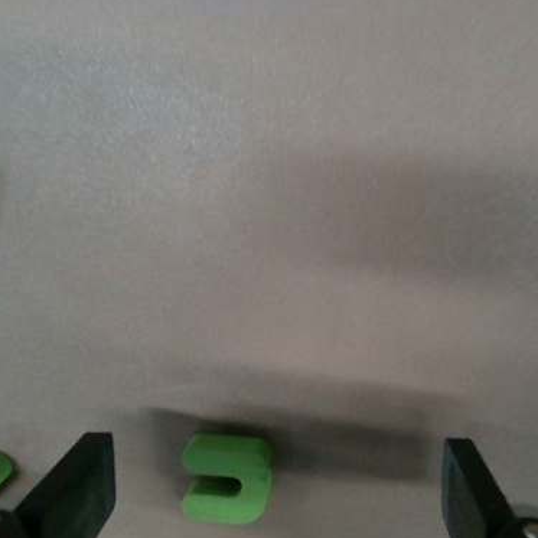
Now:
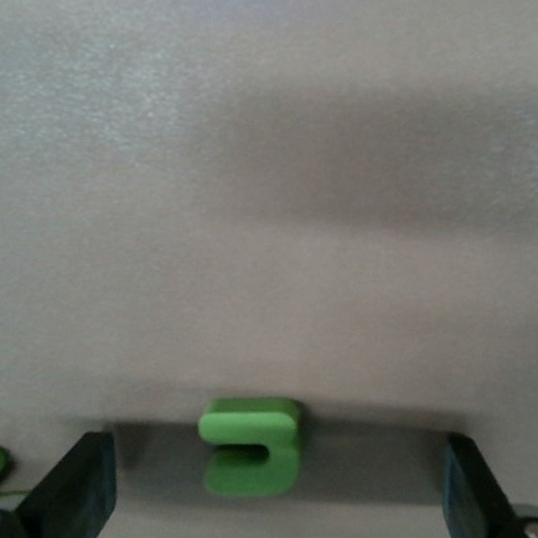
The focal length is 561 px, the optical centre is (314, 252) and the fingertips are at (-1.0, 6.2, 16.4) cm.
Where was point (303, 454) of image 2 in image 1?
[273, 489]
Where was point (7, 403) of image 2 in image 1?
[20, 418]
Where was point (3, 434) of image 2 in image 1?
[13, 445]
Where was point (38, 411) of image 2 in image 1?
[46, 427]
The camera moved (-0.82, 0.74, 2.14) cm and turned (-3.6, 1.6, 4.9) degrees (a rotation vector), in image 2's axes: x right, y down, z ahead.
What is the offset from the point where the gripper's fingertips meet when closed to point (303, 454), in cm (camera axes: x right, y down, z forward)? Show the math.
Match in image 1: (273, 489)
Lens distortion: small
With the camera's turn undone = (273, 489) rotated by (3.6, -1.6, -4.9) degrees = (277, 452)
Parallax in x = 277 − 303 = -26 px
Pixels from centre = 277 − 314 = -37 px
Depth = (focal length × move right − pixels from centre × move ahead) / parallax = (561 × (-0.82) − (-37) × 2.14) / (-26) = (-460.02 − (-79.18)) / (-26) = -380.84 / (-26) = 14.6 cm
Right of the camera = (x − centre x) × depth / focal length = (303 − 314) × 14.6 / 561 = -0.3 cm
Down from the camera = (y − centre y) × depth / focal length = (454 − 252) × 14.6 / 561 = 5.3 cm
From the fingertips = (right, down, depth) − fingertips = (-0.3, 5.3, 14.6) − (-1.0, 6.2, 16.4) = (0.7, -0.9, -1.8) cm
Is that point where the fingertips would close? maybe
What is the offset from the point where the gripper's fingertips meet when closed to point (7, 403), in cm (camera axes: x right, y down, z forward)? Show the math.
Match in image 1: (20, 418)
Lens distortion: small
With the camera's turn undone = (20, 418) rotated by (3.6, -1.6, -4.9) degrees = (19, 407)
Parallax in x = 19 − 7 = 12 px
Pixels from centre = 19 − 314 = -295 px
Depth = (focal length × move right − pixels from centre × move ahead) / parallax = (561 × (-0.82) − (-295) × 2.14) / 12 = (-460.02 − (-631.3)) / 12 = 171.28 / 12 = 14.3 cm
Right of the camera = (x − centre x) × depth / focal length = (7 − 314) × 14.3 / 561 = -7.8 cm
Down from the camera = (y − centre y) × depth / focal length = (403 − 252) × 14.3 / 561 = 3.8 cm
From the fingertips = (right, down, depth) − fingertips = (-7.8, 3.8, 14.3) − (-1.0, 6.2, 16.4) = (-6.8, -2.4, -2.1) cm
Is that point where the fingertips would close? no
